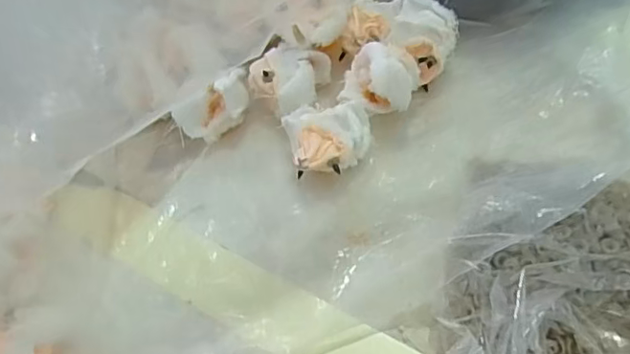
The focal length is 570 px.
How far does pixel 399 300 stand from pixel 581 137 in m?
0.160

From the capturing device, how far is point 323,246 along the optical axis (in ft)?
1.184

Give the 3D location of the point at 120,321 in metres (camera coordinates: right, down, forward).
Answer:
(-0.123, 0.091, 0.356)

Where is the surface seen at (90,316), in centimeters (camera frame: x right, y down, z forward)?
(-14.2, 8.8, 35.7)

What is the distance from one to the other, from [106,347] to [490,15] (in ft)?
1.158

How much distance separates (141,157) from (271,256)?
15.0cm

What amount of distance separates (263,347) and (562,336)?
163 mm

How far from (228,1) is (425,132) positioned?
20.3 centimetres

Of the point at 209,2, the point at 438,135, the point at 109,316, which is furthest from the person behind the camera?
the point at 209,2

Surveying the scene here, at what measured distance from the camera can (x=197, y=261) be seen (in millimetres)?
376

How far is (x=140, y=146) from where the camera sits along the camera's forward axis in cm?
44.9

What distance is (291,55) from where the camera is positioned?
16.93 inches

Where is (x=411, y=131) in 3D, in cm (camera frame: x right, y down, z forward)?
(6.9, -3.3, 40.7)

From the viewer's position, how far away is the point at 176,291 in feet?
1.199

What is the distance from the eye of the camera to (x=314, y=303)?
33.8 centimetres

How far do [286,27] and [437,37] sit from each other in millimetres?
111

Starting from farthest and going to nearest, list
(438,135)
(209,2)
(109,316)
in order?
1. (209,2)
2. (438,135)
3. (109,316)

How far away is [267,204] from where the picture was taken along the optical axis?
0.390m

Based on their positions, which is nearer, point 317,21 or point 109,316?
point 109,316

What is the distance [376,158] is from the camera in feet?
1.304

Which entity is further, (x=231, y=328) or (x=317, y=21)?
(x=317, y=21)

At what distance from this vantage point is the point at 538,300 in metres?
0.302

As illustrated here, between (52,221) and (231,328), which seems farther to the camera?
(52,221)
